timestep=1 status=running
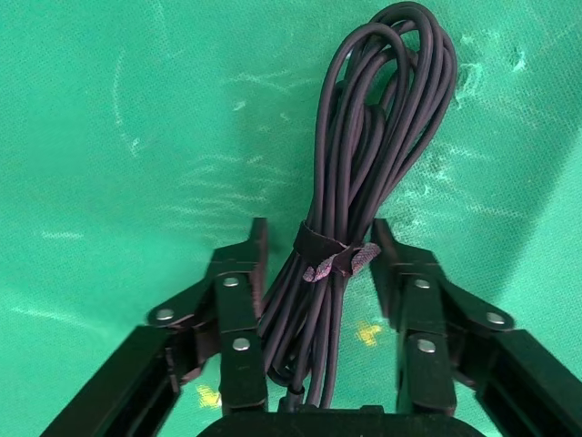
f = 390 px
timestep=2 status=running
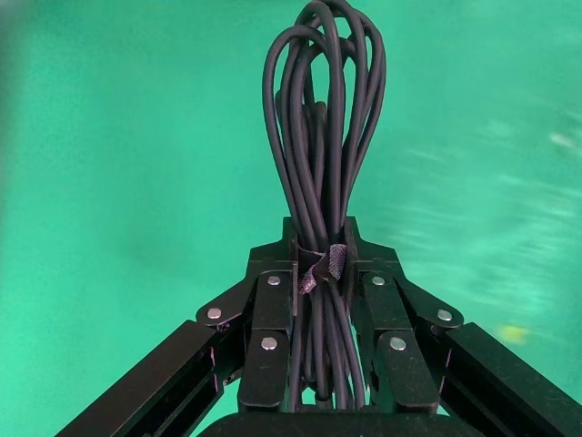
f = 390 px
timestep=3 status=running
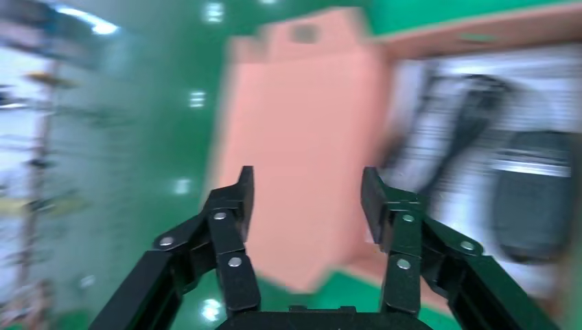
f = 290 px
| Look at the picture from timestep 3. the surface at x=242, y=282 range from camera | 9 centimeters |
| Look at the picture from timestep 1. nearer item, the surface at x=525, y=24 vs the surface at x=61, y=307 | The surface at x=525, y=24 |
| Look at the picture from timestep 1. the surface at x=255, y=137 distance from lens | 17 centimeters |
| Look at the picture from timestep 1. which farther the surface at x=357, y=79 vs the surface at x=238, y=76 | The surface at x=238, y=76 |
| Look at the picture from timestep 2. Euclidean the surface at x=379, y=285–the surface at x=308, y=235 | 4 centimeters |
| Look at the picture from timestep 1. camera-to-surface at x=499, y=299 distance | 18 centimeters |
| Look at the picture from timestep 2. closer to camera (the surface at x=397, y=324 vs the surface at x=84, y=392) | The surface at x=397, y=324 |
